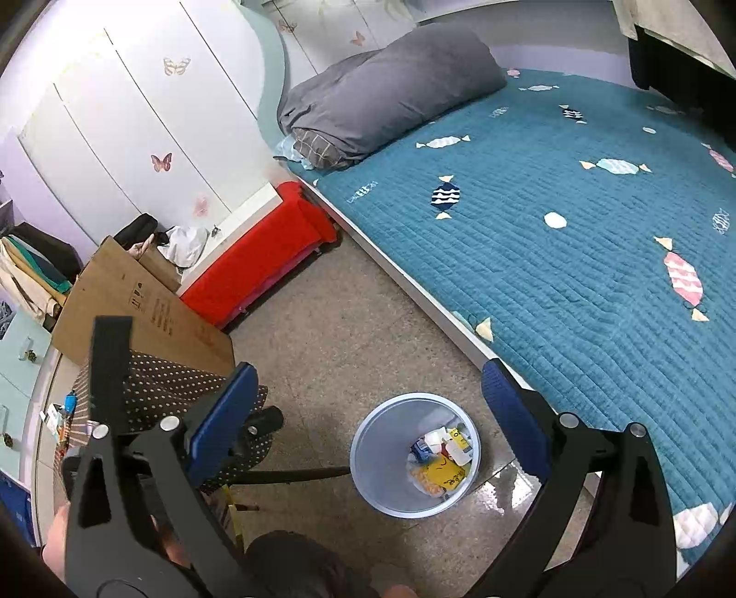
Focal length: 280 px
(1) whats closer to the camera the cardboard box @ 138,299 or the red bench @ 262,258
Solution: The cardboard box.
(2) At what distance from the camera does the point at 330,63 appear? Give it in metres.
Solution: ~1.167 m.
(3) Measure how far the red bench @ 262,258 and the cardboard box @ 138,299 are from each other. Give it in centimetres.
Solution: ~60.4 cm.
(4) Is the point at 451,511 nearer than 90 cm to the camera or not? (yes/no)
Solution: Yes.
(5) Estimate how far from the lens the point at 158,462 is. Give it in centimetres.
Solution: ~4.6 cm.
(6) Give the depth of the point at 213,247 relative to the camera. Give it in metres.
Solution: ~1.181 m.
